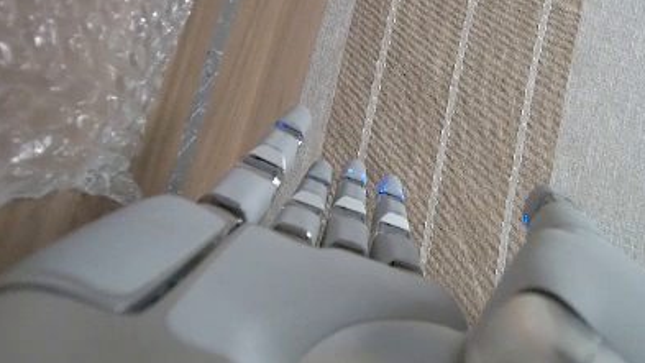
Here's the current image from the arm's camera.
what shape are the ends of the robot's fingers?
they're rounded and taper to a blunt tip.
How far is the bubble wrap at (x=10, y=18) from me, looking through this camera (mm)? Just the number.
117
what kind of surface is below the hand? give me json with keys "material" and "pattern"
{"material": "woven fabric", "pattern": "stripes"}
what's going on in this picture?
a grey robot hand with small blue lights on its fingers is reaching out over a striped woven fabric, with some clear plastic wrap off to the left.
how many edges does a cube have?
a cube has 12 edges.
